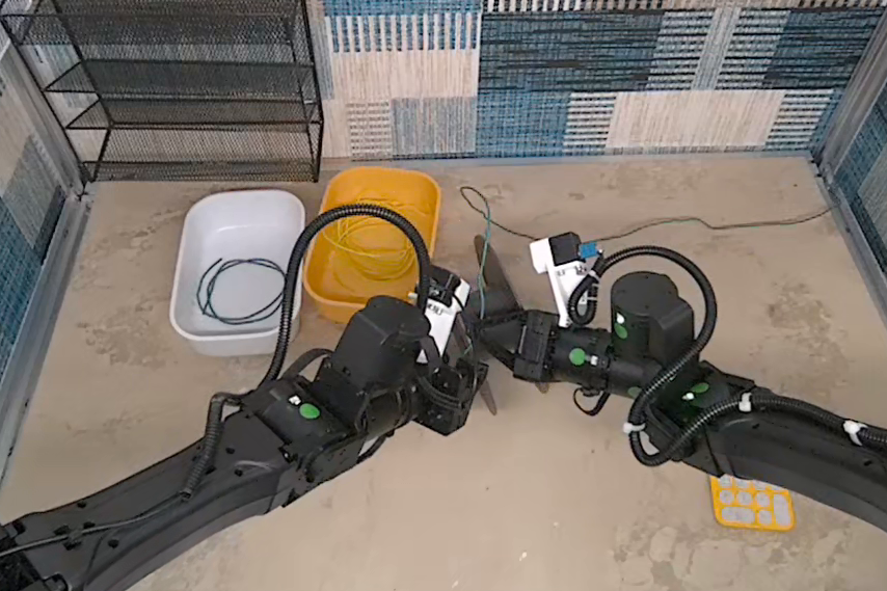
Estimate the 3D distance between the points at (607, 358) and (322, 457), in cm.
28.9
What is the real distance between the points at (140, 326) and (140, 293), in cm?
5.7
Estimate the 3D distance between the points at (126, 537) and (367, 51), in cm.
80.2
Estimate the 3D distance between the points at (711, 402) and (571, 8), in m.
0.631
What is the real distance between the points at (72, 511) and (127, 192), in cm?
82.2
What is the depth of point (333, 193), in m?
1.130
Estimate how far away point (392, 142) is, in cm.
125.0
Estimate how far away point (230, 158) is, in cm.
125.3
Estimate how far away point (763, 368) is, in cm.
100.6
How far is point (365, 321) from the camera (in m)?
0.610
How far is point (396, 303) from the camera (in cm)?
65.4
